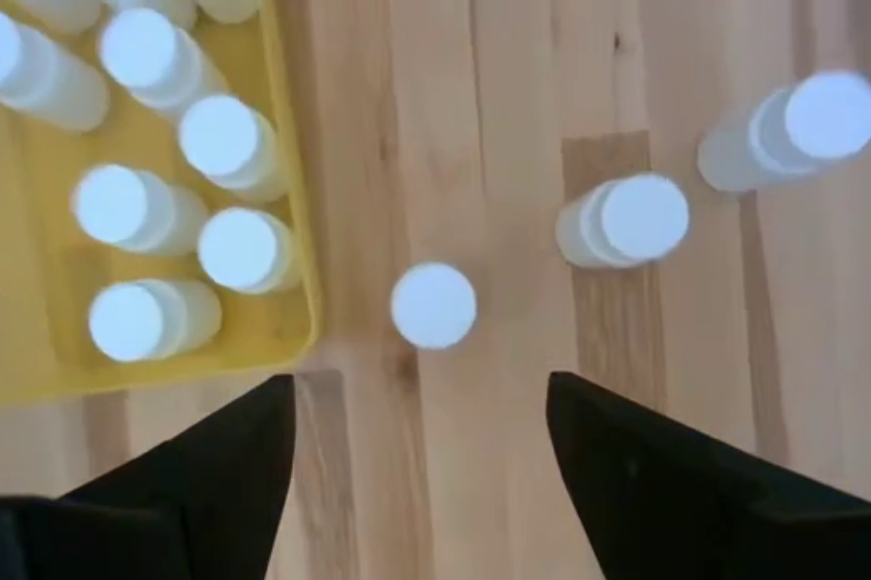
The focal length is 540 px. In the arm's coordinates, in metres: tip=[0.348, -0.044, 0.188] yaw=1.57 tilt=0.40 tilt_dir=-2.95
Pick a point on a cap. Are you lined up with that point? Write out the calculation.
Cap: at (434, 299)
Spot straight below the gripper: (425, 352)
Gap right in the image ≈ 0.004 m
Gap up in the image ≈ 0.026 m
Image right, in the arm's axes = (cos(yaw), sin(yaw)) = (cos(1.57), sin(1.57)) = (0.001, 1.000)
Image up, in the arm's axes = (-sin(yaw), cos(yaw)) = (-1.000, 0.001)
Move = gap right · image right + gap up · image up = 0.004 · (0.001, 1.000) + 0.026 · (-1.000, 0.001) = (-0.026, 0.004) m
Goal = tip + move = (0.348, -0.044) + (-0.026, 0.004) = (0.322, -0.040) m
Length of the move = √((-0.026)² + 0.004²) = 0.026 m
Lined up (within 0.02 m)? 0.026 ≥ 0.02, so no
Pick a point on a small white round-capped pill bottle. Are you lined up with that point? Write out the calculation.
Small white round-capped pill bottle: at (624, 225)
Spot straight below the gripper: (425, 352)
Gap right in the image ≈ 0.083 m
Gap up in the image ≈ 0.056 m
Image right, in the arm's axes = (cos(yaw), sin(yaw)) = (cos(1.57), sin(1.57)) = (0.001, 1.000)
Image up, in the arm's axes = (-sin(yaw), cos(yaw)) = (-1.000, 0.001)
Move = gap right · image right + gap up · image up = 0.083 · (0.001, 1.000) + 0.056 · (-1.000, 0.001) = (-0.056, 0.083) m
Goal = tip + move = (0.348, -0.044) + (-0.056, 0.083) = (0.292, 0.039) m
Length of the move = √((-0.056)² + 0.083²) = 0.100 m
Lined up (within 0.02 m)? 0.100 ≥ 0.02, so no
